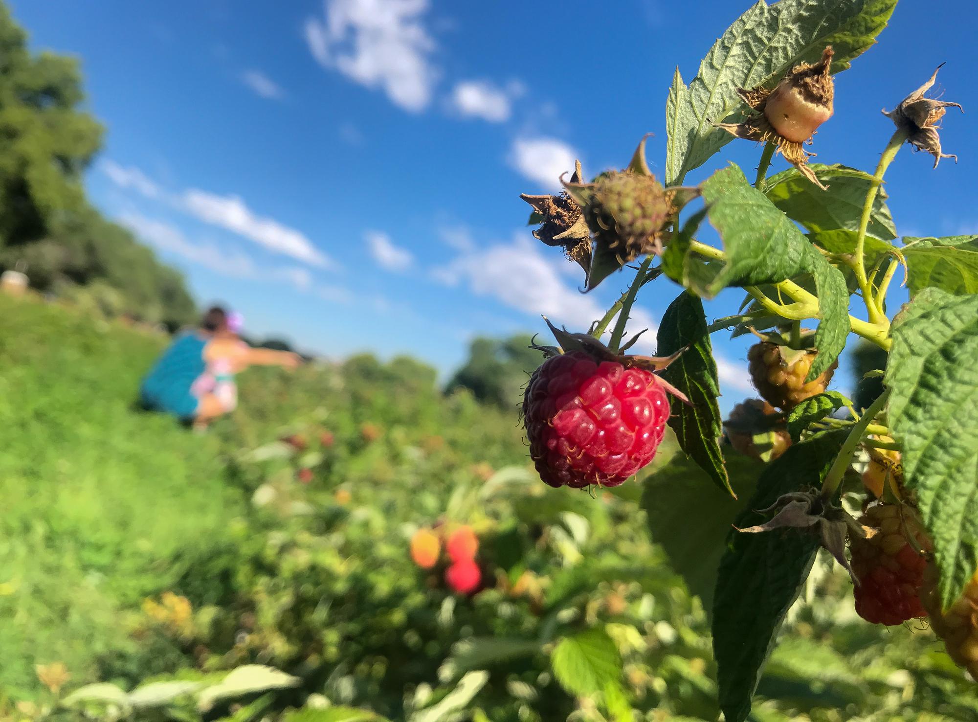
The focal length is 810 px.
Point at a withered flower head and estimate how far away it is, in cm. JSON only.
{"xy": [790, 111], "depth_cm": 11.3}
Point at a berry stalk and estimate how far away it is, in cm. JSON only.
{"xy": [864, 224], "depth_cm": 11.5}
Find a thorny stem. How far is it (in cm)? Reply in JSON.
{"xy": [801, 303], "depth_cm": 11.6}
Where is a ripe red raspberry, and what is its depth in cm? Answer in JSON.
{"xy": [592, 419], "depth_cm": 12.1}
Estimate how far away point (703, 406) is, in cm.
11.0
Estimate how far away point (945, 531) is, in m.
0.09
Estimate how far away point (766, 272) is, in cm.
9.3
